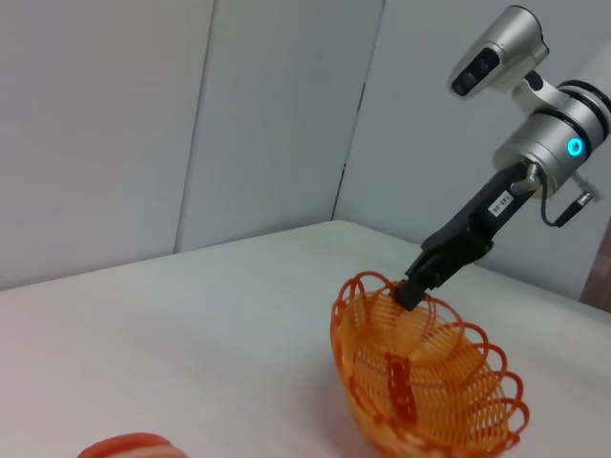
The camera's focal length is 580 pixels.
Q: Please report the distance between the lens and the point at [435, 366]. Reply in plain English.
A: The camera is 43.4 cm from the point at [435, 366].
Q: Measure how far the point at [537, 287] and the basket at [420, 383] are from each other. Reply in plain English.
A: That's roughly 47.1 cm.
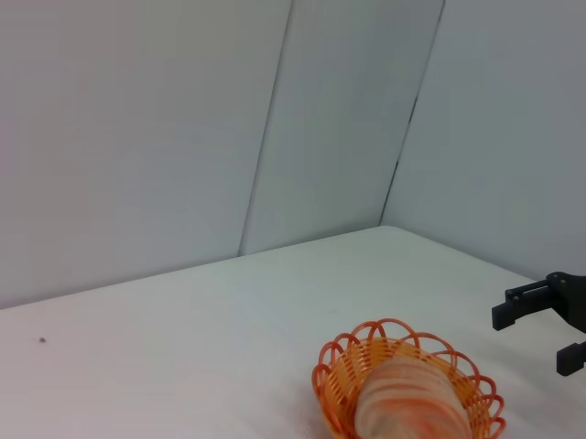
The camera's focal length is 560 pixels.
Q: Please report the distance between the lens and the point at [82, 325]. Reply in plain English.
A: The camera is 44.3 cm from the point at [82, 325].
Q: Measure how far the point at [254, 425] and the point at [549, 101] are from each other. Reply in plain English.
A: That's roughly 66.5 cm.
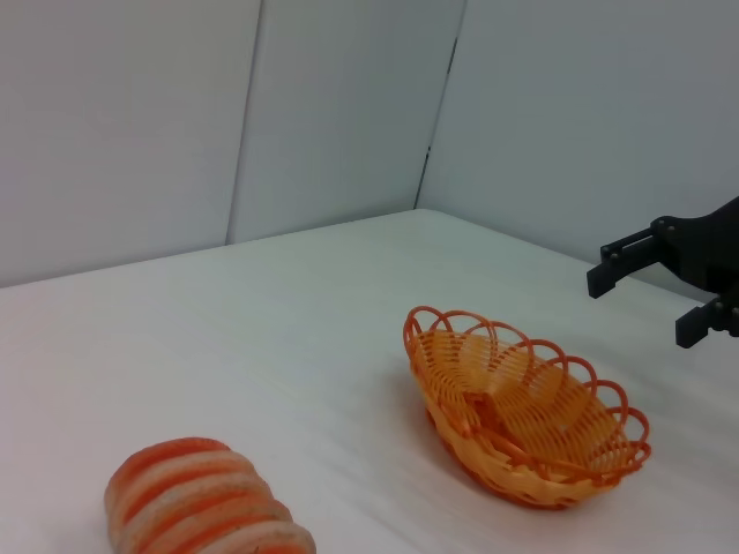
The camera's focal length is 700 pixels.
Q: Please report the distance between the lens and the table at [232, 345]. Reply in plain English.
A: The camera is 45.8 cm from the table at [232, 345].
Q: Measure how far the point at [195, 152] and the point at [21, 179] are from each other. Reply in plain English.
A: That's roughly 15.0 cm.
